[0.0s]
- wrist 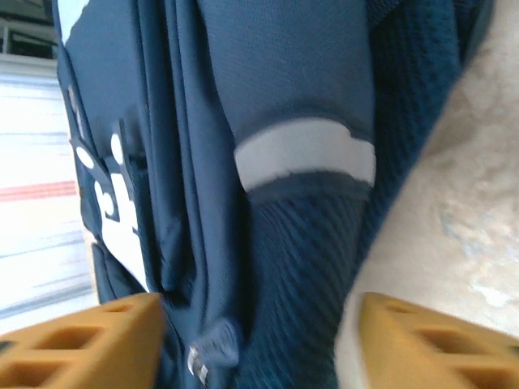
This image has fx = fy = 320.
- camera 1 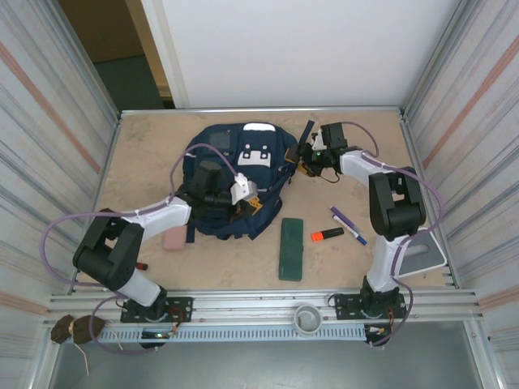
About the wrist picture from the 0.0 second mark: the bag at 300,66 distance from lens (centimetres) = 7
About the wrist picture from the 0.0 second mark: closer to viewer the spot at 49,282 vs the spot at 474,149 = spot at 474,149
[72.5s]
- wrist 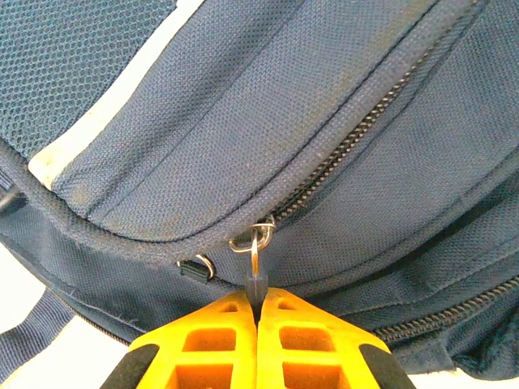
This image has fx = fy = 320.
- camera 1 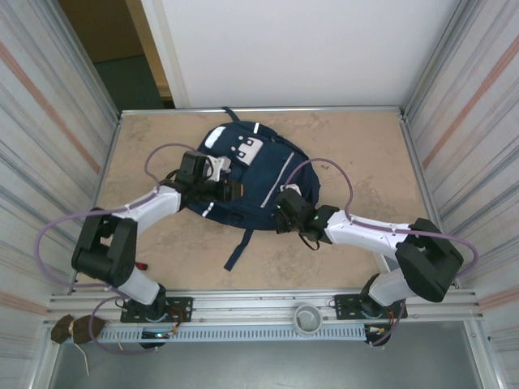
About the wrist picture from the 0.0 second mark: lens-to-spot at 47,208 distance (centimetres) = 65
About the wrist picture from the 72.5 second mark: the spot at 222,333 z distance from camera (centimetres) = 7
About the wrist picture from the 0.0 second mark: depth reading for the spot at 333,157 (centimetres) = 8
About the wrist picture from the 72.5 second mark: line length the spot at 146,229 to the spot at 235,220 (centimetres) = 2
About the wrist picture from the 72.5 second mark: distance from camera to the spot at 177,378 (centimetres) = 6
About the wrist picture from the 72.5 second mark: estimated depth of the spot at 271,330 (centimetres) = 7
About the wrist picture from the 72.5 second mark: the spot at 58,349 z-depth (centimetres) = 17
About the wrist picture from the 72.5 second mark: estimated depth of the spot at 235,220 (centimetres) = 8
